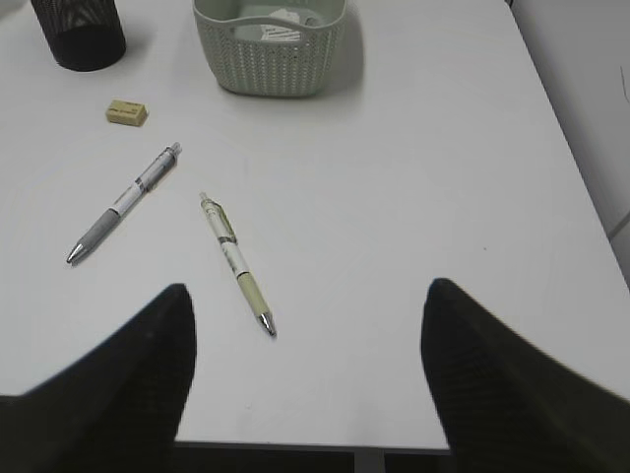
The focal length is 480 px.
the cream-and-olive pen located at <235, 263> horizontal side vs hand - Left
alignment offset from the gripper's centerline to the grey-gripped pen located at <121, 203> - Left: 15.5 centimeters; down: 8.4 centimeters
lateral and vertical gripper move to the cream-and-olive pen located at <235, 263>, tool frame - Left: 5.6 centimeters; down: 11.6 centimeters
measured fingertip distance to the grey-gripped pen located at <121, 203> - 33.2 centimeters
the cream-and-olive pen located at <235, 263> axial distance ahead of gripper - 23.2 centimeters
